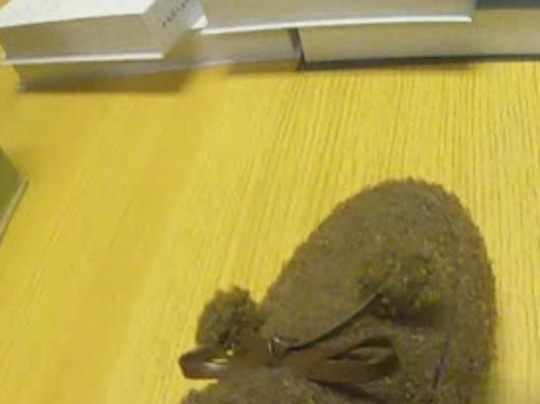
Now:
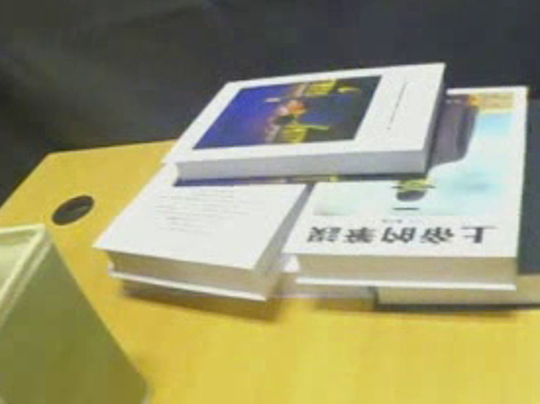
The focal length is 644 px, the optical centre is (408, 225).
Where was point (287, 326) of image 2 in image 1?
[193, 95]
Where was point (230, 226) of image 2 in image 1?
out of view
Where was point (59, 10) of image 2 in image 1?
out of view
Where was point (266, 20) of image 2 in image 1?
out of view
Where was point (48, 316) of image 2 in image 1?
out of view
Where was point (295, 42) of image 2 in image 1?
out of view
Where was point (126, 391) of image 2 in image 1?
out of view
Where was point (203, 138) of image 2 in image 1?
out of view
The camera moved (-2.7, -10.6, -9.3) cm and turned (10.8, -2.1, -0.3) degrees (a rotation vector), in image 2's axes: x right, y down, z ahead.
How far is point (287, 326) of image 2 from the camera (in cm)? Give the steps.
Same point in image 1: (193, 95)
Lens distortion: too large to triangulate
Depth by eye ≈ 48.0 cm
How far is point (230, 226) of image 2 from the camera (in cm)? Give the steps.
Same point in image 1: out of view, so can't triangulate
Depth by eye ≈ 48.4 cm
